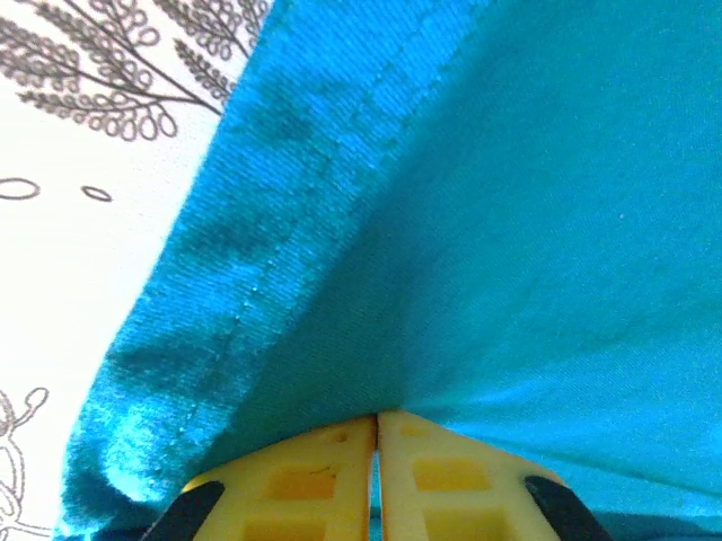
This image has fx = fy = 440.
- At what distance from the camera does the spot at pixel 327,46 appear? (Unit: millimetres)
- about 62 millimetres
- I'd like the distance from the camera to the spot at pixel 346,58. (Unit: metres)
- about 0.064 metres
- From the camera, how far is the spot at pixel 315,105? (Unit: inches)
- about 2.6 inches
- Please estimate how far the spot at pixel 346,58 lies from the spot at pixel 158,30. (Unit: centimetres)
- about 2.5 centimetres
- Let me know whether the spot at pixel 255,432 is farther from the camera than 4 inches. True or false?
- false
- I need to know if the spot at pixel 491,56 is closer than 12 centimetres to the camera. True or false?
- true
